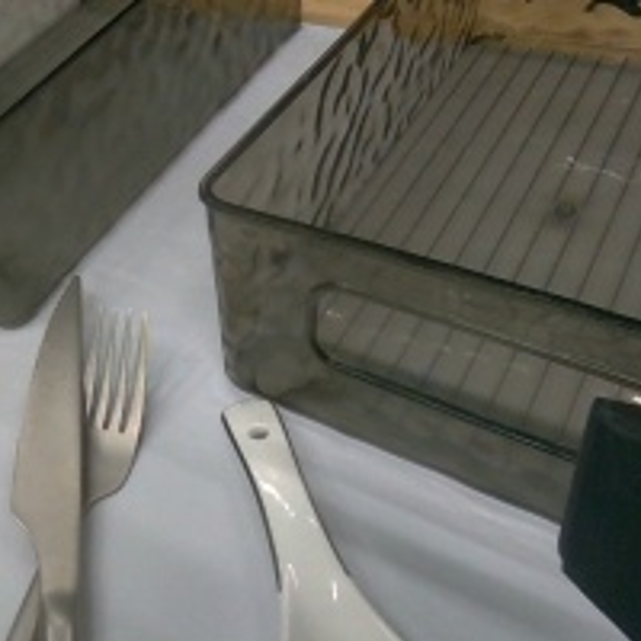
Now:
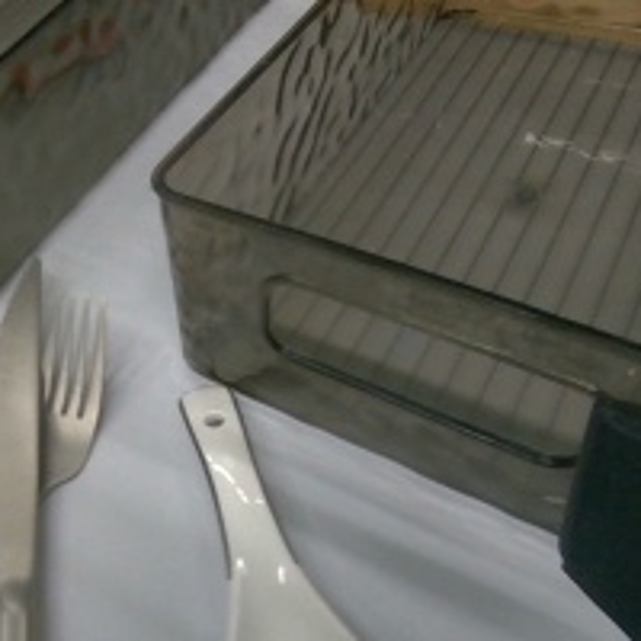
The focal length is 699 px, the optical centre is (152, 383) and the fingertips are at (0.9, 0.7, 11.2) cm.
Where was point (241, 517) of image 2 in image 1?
[289, 530]
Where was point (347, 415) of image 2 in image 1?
[393, 427]
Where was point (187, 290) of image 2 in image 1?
[231, 300]
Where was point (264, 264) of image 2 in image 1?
[311, 272]
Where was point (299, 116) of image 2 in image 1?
[337, 134]
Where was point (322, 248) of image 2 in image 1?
[371, 253]
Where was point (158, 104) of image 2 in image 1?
[191, 129]
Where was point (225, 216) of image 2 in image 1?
[272, 223]
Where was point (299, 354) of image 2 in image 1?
[345, 363]
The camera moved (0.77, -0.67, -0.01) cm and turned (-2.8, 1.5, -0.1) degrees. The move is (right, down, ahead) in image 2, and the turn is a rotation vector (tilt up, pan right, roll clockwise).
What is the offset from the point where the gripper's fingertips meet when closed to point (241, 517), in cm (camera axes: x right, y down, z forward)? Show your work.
Match in image 1: (289, 530)
Lens distortion: small
With the camera's turn undone = (289, 530) rotated by (2.8, -1.5, 0.1) degrees = (269, 494)
Shift in x = 269 - 241 = 28 px
Pixels from centre = 269 - 152 = 117 px
Depth = (focal length × move right - pixels from centre × move ahead) / shift = (699 × 0.77 - 117 × (-0.01)) / 28 = (538.23 - (-1.17)) / 28 = 539.4 / 28 = 19.3 cm
Right of the camera = (x - centre x) × depth / focal length = (241 - 152) × 19.3 / 699 = 2.5 cm
Down from the camera = (y - centre y) × depth / focal length = (517 - 383) × 19.3 / 699 = 3.7 cm
Offset = (right, down, depth) - fingertips = (2.5, 3.7, 19.3) - (0.9, 0.7, 11.2) = (1.6, 3.0, 8.1) cm
Between the fingers? no
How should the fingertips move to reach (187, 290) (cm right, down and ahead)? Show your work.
Match in image 1: (231, 300)
Lens distortion: small
With the camera's turn undone = (231, 300) rotated by (2.8, -1.5, 0.1) degrees = (213, 266)
Shift in x = 213 - 187 = 26 px
Pixels from centre = 213 - 152 = 61 px
Depth = (focal length × move right - pixels from centre × move ahead) / shift = (699 × 0.77 - 61 × (-0.01)) / 26 = (538.23 - (-0.61)) / 26 = 538.84 / 26 = 20.7 cm
Right of the camera = (x - centre x) × depth / focal length = (187 - 152) × 20.7 / 699 = 1.0 cm
Down from the camera = (y - centre y) × depth / focal length = (290 - 383) × 20.7 / 699 = -2.8 cm
Offset = (right, down, depth) - fingertips = (1.0, -2.8, 20.7) - (0.9, 0.7, 11.2) = (0.1, -3.5, 9.5) cm
Between the fingers? no
